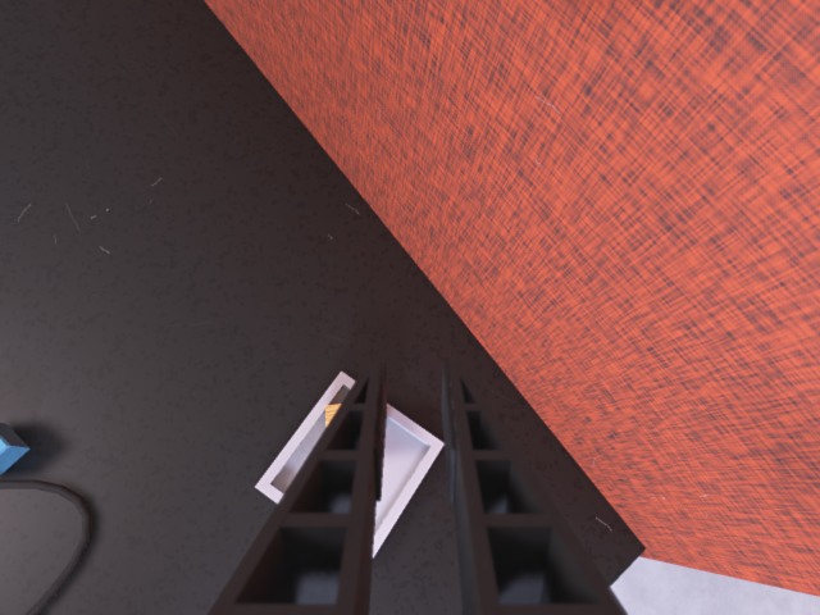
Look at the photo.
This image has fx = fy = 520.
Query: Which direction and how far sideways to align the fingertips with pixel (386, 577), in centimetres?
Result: left by 1.9
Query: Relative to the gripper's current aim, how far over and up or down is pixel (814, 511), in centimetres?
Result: right by 18.7; down by 12.1
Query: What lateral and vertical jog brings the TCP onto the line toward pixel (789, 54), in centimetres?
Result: right by 10.7; up by 7.1
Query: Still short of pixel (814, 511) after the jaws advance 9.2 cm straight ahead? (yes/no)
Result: no
